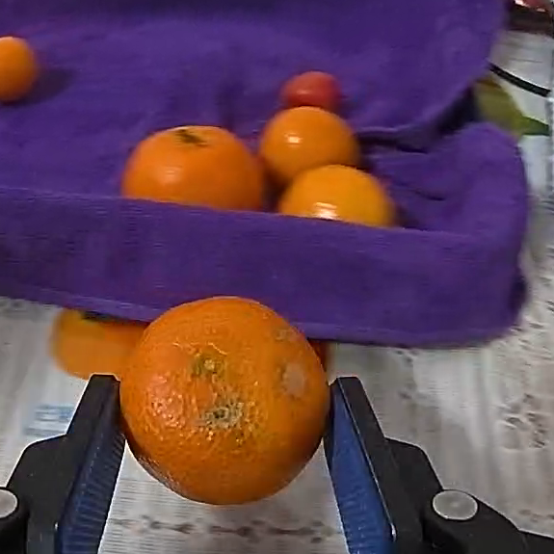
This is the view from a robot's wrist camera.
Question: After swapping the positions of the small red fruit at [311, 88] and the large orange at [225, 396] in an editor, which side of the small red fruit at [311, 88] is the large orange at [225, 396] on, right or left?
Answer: Right

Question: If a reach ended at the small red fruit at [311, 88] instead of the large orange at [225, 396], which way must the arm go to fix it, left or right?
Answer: Left

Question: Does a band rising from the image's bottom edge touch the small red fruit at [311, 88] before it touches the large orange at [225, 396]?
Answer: No

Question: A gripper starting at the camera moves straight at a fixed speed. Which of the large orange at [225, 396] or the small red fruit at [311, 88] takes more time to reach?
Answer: The small red fruit

